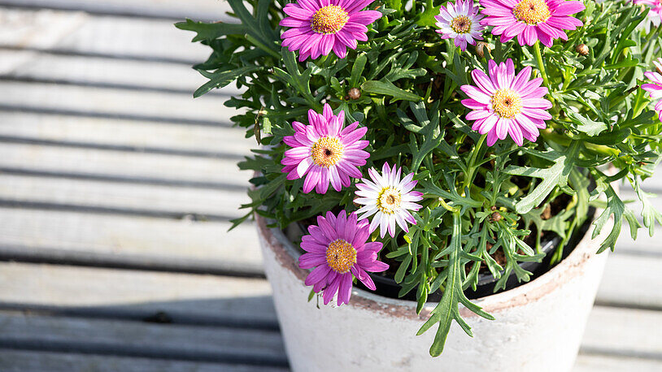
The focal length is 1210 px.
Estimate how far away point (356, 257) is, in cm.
52.3
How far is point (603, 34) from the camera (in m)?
0.576
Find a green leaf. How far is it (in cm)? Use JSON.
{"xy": [452, 295], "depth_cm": 53.8}
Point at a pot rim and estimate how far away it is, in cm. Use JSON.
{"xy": [408, 307], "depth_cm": 56.2}
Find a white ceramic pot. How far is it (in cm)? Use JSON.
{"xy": [396, 323], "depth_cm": 56.6}
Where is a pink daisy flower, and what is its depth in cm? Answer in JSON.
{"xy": [530, 7], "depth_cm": 52.1}
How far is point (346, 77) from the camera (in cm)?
54.8
